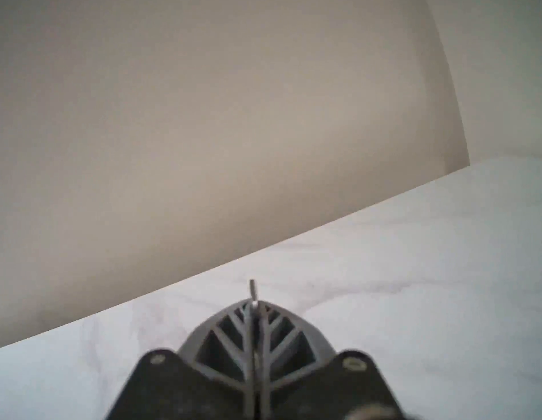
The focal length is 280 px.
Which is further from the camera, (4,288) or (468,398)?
(4,288)

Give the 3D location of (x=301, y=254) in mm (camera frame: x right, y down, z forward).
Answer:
(72, 102, 648)

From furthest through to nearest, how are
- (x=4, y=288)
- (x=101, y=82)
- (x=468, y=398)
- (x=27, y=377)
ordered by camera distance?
(x=4, y=288), (x=101, y=82), (x=27, y=377), (x=468, y=398)

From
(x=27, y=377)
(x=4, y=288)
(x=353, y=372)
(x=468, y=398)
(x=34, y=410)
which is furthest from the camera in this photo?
(x=4, y=288)

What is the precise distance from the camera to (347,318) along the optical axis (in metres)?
0.398

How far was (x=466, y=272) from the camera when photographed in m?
0.390

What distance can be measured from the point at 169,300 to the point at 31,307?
0.665m

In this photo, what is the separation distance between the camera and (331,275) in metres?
0.522

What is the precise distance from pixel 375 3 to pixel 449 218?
674 mm

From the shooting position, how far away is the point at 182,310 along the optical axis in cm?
60.0

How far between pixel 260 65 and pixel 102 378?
0.849 metres

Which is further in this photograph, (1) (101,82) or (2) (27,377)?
(1) (101,82)

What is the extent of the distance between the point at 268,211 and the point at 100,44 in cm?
69.3

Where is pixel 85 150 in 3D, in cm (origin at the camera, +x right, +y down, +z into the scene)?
(-55.1, -18.3, 77.4)

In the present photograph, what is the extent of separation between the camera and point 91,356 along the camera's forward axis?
1.755 ft

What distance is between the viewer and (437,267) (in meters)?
0.430

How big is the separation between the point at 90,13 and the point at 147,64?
233 mm

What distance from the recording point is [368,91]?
0.836 meters

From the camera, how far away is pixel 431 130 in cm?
88.8

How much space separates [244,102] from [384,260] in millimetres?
579

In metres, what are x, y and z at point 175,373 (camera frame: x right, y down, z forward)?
(-0.024, 0.041, 0.064)

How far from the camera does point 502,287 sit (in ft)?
1.092

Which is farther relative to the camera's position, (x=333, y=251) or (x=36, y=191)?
(x=36, y=191)
